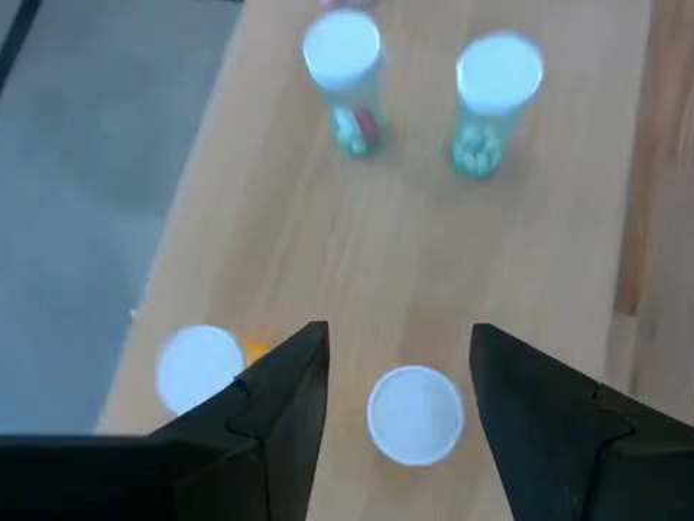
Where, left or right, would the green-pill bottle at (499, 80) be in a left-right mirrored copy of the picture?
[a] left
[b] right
a
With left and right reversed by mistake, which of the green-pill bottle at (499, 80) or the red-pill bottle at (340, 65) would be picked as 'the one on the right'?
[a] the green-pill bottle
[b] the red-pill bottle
b
